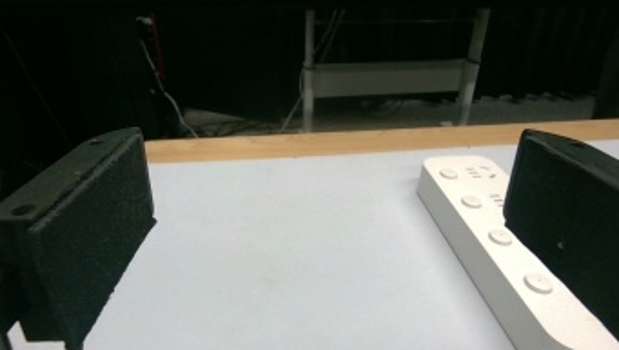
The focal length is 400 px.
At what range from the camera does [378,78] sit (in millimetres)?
1908

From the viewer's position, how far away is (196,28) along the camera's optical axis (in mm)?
1807

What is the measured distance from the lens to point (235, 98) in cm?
198.2

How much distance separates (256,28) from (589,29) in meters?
1.83

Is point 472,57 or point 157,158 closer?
point 157,158

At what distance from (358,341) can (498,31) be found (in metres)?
2.35

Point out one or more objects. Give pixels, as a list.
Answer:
- power strip (514, 249)

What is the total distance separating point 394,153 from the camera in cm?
45.4

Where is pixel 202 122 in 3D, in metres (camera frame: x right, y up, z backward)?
(-0.593, 0.292, -2.159)

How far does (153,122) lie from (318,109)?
0.99m

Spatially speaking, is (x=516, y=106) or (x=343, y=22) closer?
(x=343, y=22)

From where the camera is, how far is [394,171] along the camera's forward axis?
1.371ft

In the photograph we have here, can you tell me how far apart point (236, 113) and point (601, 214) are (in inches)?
79.62

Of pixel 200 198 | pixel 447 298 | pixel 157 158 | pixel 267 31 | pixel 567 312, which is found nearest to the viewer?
pixel 567 312

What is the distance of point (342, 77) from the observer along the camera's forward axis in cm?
188.5

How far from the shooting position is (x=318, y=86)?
189.3 centimetres

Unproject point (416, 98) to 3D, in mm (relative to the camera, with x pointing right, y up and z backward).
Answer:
(636, 455, -2350)

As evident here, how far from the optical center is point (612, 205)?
0.07m
